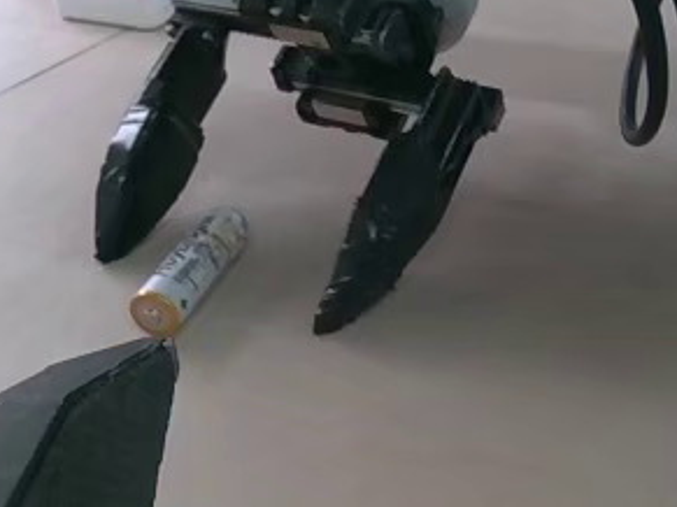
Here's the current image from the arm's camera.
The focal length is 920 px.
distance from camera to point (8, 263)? Seen from the camera, point (8, 263) lies at a depth of 11 inches.
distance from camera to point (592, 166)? Seen from the camera, point (592, 166) lies at a depth of 12 inches.
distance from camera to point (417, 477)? Seen from the camera, point (417, 477) lies at a depth of 7 inches.
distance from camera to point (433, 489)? Seen from the camera, point (433, 489) lies at a depth of 7 inches.
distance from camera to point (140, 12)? Seen from the camera, point (140, 12) lies at a depth of 17 inches.
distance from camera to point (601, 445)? Seen from the camera, point (601, 445) lies at a depth of 8 inches.
